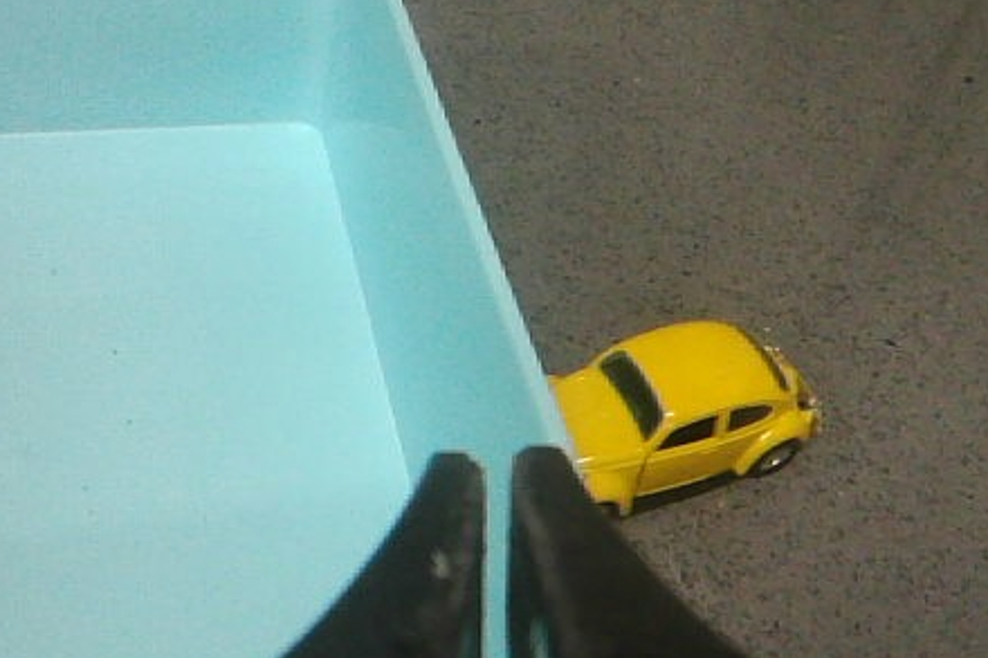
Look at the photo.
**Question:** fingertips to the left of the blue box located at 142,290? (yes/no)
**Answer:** No.

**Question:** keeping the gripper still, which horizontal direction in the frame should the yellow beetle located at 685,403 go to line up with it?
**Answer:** Left.

